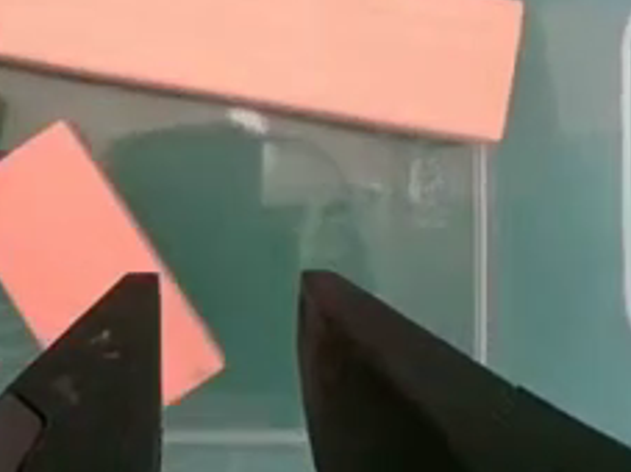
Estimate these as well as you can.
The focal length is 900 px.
- Determine whether the spot at <271, 437> or the spot at <51, 301> is closer to the camera.
= spot at <51, 301>
- Say the depth of the spot at <551, 279>. (Unit: centimeters) No need to be exact. Just the number.
= 22
- Find the distance between the spot at <37, 467> and the camera. (Unit: centimeters) No need to be exact. Just the number.
= 6
- What's the depth to the spot at <543, 43>? (Unit: centimeters) No need to be exact. Just the number.
= 20
- How far off is the spot at <485, 376> from whoever took this picture? (Unit: centimeters) No need to be exact. Just the number.
= 8
